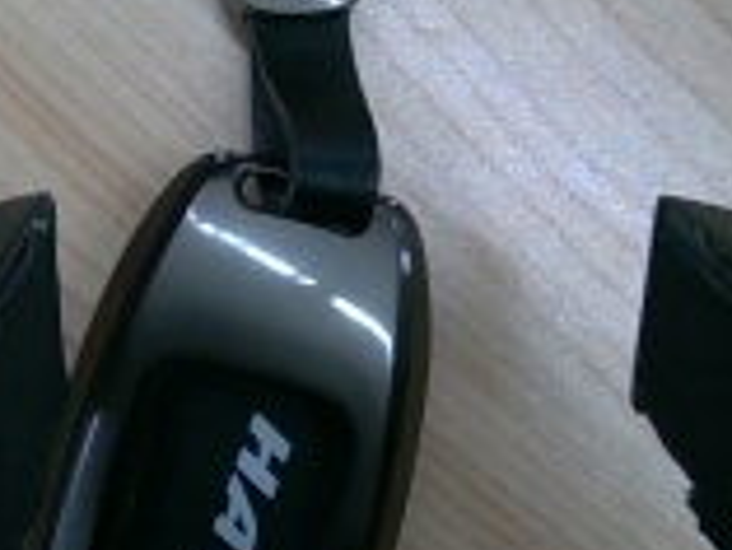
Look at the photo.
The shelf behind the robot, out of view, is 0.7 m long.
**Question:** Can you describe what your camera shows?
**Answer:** A shiny dark grey key fob with a black strap lies on a light wood-grain surface, with dark gripper fingers at the left and right edges.

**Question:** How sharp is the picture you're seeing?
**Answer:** It is rather blurry and soft, with little fine detail.

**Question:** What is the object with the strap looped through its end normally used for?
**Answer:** It looks like a car key fob, which is normally used to lock, unlock and start a car.

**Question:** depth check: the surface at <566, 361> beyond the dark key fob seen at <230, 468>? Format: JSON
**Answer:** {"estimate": true}

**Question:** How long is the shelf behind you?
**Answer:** 0.7 m

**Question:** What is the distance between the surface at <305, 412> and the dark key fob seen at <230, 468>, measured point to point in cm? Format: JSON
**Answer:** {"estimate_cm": 1.1}

